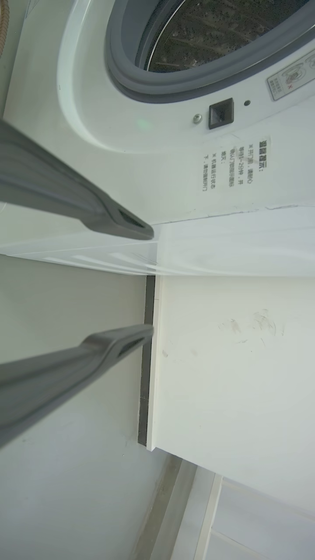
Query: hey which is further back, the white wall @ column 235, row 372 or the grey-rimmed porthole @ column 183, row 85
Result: The white wall
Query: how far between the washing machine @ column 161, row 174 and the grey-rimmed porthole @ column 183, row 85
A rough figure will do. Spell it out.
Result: Ten centimetres
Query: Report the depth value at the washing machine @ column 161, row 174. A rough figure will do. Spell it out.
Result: Nineteen centimetres
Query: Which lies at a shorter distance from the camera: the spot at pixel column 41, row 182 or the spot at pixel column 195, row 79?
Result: The spot at pixel column 41, row 182
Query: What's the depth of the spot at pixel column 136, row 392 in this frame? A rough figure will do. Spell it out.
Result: Eighty-seven centimetres
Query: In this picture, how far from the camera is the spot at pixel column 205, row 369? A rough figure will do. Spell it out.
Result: Seventy-seven centimetres
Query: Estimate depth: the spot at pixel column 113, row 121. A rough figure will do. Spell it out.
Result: Twenty-six centimetres
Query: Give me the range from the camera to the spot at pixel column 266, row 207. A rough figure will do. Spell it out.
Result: Fifteen centimetres
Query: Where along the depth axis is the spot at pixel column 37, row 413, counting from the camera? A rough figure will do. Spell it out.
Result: Six centimetres
